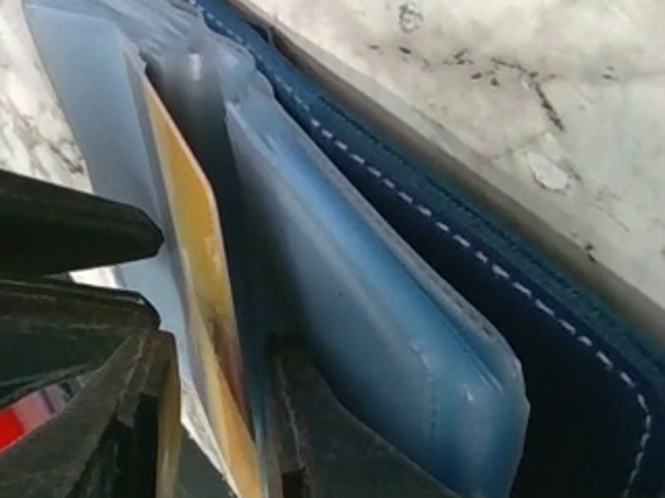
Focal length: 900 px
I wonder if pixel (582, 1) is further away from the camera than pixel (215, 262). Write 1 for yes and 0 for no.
0
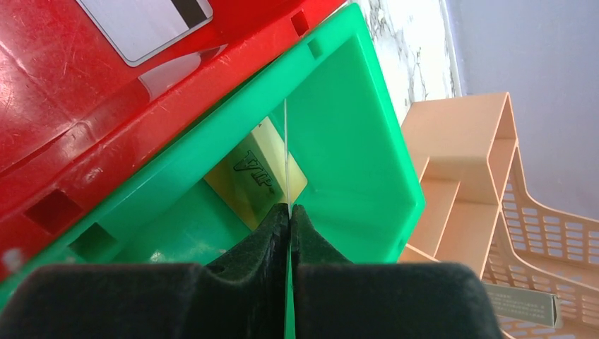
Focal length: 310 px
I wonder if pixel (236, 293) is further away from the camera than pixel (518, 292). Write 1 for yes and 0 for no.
0
